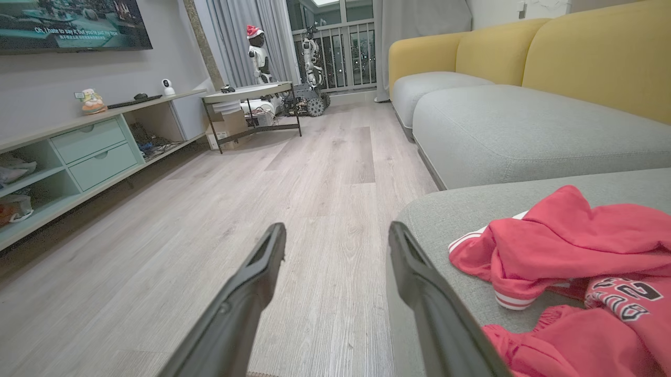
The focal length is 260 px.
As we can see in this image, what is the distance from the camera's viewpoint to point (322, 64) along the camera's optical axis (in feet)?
11.10

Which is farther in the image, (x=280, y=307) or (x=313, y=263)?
(x=313, y=263)

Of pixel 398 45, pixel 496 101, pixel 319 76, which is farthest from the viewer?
pixel 319 76

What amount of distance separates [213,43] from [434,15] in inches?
98.19

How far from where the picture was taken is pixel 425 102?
4.661ft

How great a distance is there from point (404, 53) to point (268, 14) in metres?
1.83

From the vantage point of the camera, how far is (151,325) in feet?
2.44

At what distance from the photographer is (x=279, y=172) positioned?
65.67 inches

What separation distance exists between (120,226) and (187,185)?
45.8cm

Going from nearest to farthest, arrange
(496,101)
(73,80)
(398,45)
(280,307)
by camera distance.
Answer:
(280,307)
(496,101)
(73,80)
(398,45)

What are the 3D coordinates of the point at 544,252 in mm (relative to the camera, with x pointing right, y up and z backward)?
(199, -61, -248)

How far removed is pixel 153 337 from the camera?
0.71m

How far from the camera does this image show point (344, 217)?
3.662 ft

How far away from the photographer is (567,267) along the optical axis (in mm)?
231

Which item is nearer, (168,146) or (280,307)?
(280,307)

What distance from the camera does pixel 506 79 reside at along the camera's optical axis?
5.224 feet

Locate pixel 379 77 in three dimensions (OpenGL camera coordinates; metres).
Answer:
(0.554, 1.391, -3.291)

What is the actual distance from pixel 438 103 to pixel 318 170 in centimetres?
75.4

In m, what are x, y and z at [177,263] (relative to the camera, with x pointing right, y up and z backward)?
(-0.595, -0.281, -0.983)

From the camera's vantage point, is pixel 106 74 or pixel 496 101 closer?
pixel 496 101

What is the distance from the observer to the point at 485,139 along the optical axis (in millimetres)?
765

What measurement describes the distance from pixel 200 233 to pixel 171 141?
4.165ft

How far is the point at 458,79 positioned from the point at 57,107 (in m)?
2.48
